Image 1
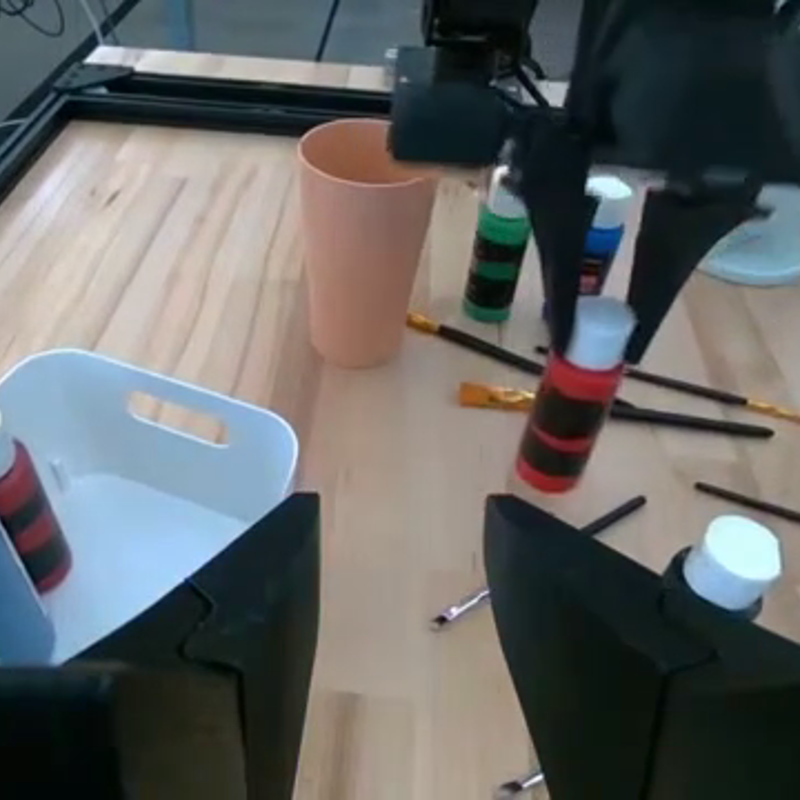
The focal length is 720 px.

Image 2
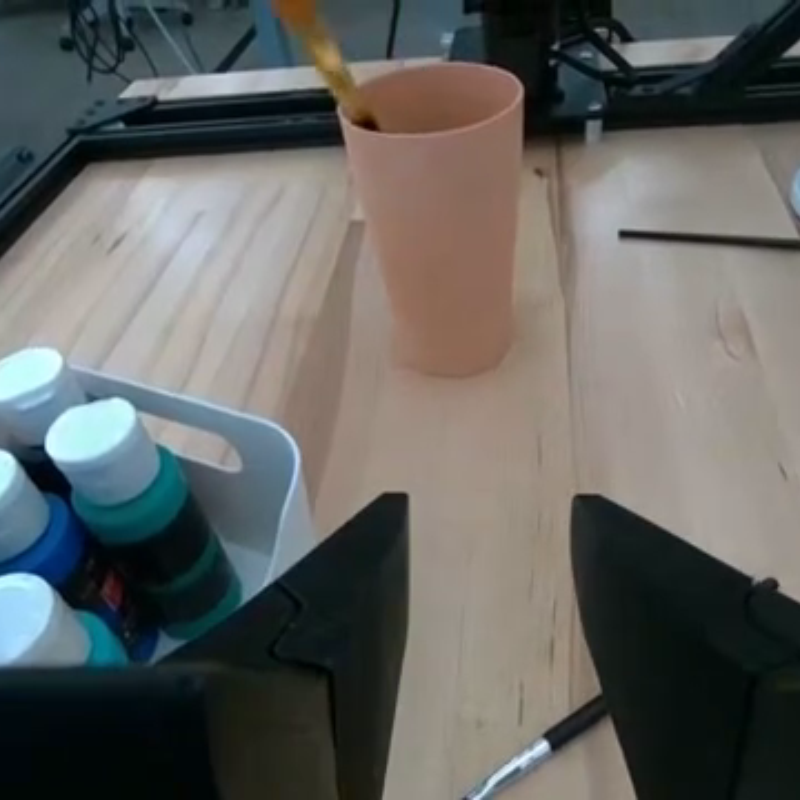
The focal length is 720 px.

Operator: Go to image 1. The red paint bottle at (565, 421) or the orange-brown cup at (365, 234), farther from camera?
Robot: The orange-brown cup
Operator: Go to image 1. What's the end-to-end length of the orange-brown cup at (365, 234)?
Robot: 144 mm
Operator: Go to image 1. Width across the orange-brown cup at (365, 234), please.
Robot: 68 mm
